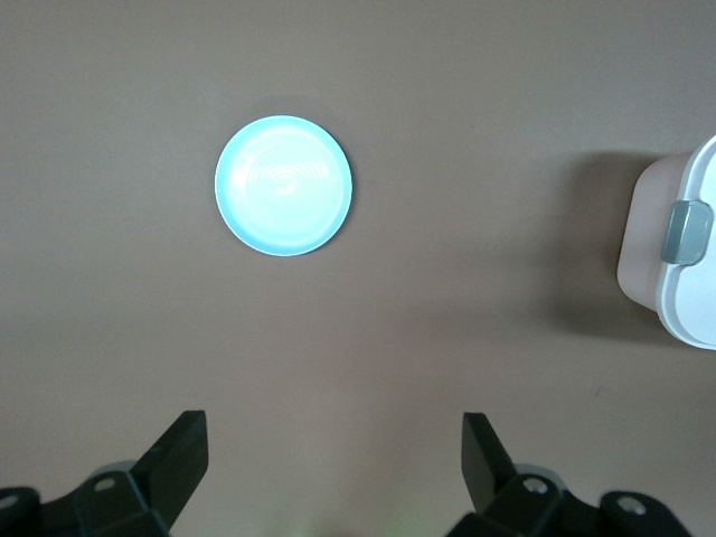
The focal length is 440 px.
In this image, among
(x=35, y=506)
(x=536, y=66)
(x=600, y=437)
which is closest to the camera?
(x=35, y=506)

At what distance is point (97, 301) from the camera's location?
63.2cm

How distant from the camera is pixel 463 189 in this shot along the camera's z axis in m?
0.59

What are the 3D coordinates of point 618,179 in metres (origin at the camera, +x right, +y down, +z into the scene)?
(0.348, -0.127, 0.584)

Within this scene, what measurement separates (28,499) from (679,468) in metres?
0.82

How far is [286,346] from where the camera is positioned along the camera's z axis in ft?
2.08

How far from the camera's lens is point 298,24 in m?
0.56

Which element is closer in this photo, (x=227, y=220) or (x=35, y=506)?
(x=35, y=506)

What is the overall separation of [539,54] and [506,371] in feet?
1.43

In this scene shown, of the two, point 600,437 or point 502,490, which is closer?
point 502,490

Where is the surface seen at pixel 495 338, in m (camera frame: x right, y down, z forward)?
(0.193, 0.094, 0.625)

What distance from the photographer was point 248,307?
627 mm

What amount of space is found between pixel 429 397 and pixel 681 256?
0.36 m

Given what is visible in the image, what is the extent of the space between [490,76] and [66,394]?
2.521ft

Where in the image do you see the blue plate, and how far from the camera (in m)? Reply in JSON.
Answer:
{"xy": [282, 186], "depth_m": 0.591}

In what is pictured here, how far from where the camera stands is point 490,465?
11.6 centimetres

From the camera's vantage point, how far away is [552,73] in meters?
0.56

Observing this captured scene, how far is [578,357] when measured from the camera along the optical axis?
2.053ft
